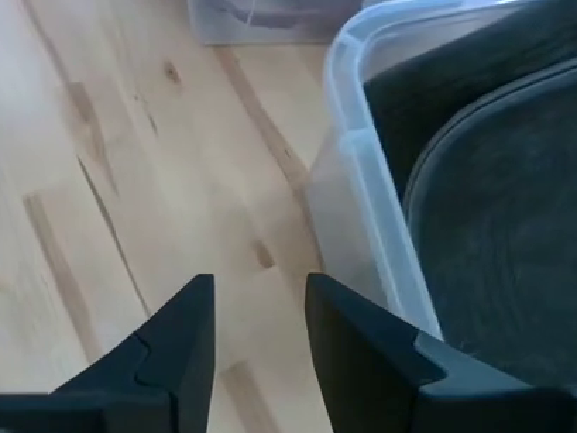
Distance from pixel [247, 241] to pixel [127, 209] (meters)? 0.082 m
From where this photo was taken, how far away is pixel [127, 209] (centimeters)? 29.3 cm
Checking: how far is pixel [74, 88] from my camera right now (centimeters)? 30.6 cm
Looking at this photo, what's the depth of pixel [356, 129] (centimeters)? 17.0 cm
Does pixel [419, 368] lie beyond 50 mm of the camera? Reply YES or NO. YES
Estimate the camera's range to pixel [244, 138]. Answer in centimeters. 32.1 cm
